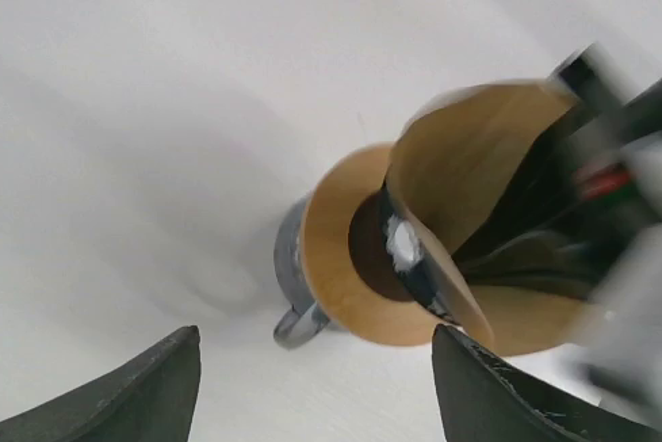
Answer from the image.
Q1. distance from fingertips to the light-brown paper coffee filter located at 479,149? Give it in m.
A1. 0.134 m

Q2. From the tips of the fingers, how far forward along the approach axis is the grey mug located at 294,323? Give it in m.
A2. 0.140 m

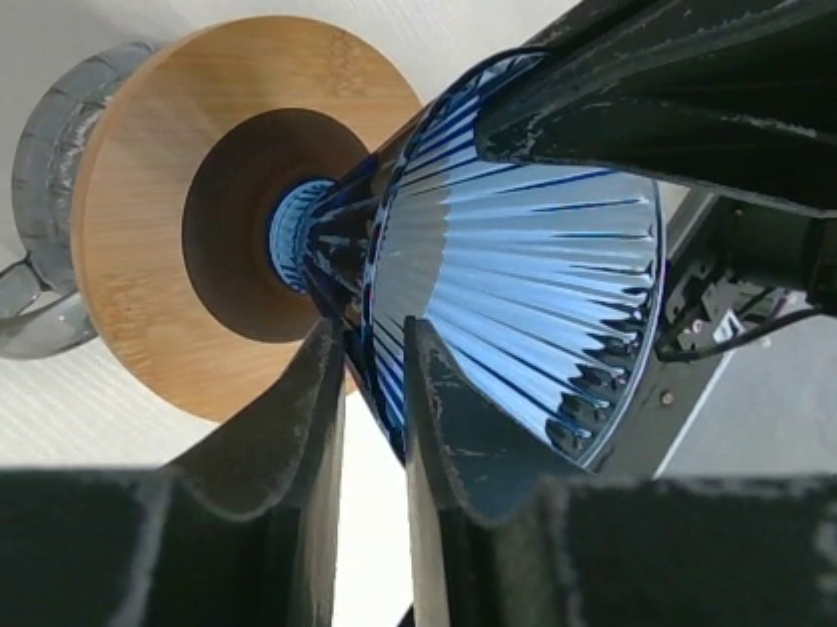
Q3. distance from fingertips to the dripper located at 528,266? Give it in m.
A3. 0.061 m

